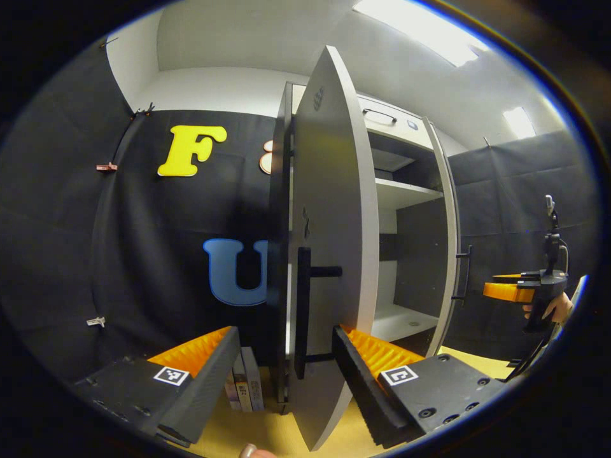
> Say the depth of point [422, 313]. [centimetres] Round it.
58 cm
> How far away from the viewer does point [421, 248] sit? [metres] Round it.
0.64 m
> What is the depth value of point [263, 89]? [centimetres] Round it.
89 cm
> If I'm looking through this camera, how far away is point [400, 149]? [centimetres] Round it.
57 cm
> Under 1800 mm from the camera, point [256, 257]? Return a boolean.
true
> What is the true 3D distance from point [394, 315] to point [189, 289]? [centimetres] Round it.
77 cm
